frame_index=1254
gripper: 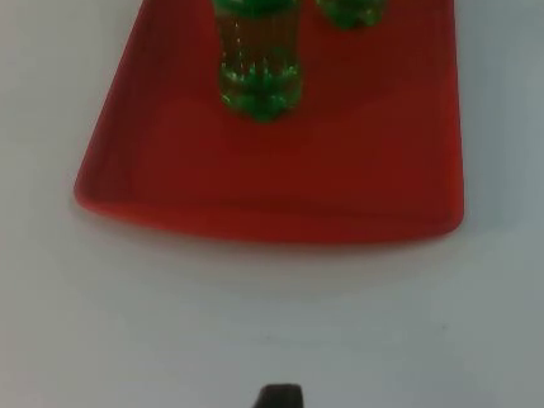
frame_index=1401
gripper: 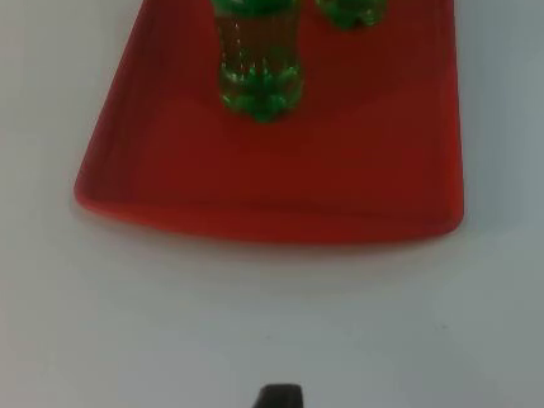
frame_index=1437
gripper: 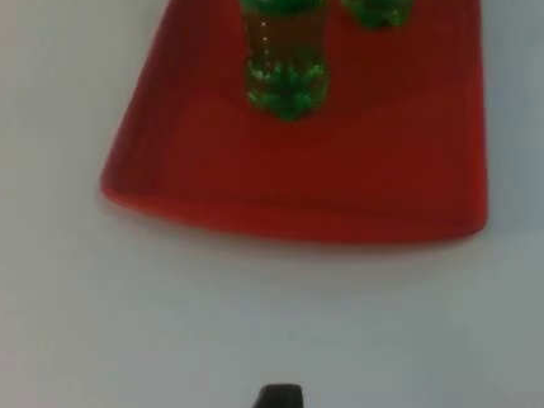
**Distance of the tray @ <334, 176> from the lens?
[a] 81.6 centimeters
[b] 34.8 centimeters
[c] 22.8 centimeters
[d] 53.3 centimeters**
[d] 53.3 centimeters

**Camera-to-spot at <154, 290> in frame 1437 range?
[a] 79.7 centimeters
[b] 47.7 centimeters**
[b] 47.7 centimeters

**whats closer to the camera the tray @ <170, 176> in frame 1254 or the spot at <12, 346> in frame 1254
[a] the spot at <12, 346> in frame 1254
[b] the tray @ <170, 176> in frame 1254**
[a] the spot at <12, 346> in frame 1254

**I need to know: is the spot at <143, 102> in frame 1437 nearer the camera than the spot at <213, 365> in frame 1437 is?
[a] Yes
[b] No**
[b] No

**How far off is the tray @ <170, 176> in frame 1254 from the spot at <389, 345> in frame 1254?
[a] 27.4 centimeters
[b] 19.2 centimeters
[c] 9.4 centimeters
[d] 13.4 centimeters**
[b] 19.2 centimeters

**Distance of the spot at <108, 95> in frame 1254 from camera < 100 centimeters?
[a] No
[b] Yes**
[b] Yes

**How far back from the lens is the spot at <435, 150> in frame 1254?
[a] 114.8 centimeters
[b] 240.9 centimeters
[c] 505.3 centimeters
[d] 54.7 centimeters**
[d] 54.7 centimeters

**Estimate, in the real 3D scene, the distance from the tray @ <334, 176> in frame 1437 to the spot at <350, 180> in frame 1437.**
1.2 centimeters.

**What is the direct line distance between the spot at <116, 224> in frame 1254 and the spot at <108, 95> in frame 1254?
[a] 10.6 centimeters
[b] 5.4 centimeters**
[a] 10.6 centimeters

